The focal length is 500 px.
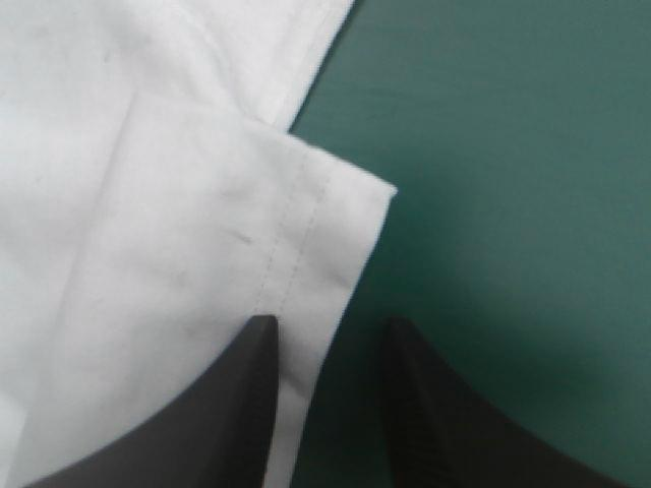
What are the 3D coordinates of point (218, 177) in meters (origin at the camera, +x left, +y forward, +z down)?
(0.026, 0.121, -0.010)

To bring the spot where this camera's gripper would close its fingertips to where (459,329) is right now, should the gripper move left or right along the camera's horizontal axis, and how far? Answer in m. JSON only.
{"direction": "right", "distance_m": 0.031}

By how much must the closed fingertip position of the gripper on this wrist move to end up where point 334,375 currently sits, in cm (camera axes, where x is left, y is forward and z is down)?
(-0.1, 0.2, 0.6)

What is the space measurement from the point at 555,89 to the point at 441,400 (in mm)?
76

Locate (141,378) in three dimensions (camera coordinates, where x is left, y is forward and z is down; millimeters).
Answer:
(44, 122, 38)

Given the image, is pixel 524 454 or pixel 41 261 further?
pixel 41 261

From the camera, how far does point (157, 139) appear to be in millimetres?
123

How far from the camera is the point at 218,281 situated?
0.123m

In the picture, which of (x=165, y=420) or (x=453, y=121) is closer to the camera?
(x=165, y=420)

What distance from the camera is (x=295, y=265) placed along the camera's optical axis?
12.2 cm

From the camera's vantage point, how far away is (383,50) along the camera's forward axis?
4.78 inches

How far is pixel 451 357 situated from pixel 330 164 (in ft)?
0.178

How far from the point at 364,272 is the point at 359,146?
0.031 meters

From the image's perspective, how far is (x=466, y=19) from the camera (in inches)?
4.67

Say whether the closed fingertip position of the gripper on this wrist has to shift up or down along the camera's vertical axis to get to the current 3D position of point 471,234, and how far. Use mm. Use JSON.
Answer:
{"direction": "up", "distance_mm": 29}

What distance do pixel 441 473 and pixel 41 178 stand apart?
0.115 metres

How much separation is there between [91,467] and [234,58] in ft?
0.306

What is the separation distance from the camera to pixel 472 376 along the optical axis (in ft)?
0.391

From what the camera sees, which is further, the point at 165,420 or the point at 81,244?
the point at 81,244

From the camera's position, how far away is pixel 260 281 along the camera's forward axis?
0.123 m

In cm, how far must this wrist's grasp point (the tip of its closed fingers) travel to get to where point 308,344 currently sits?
0.6

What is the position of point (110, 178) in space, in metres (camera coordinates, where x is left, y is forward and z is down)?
(0.053, 0.125, -0.010)

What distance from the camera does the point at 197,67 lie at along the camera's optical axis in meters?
0.122

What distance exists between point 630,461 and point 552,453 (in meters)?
0.065

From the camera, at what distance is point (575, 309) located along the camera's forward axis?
116 millimetres
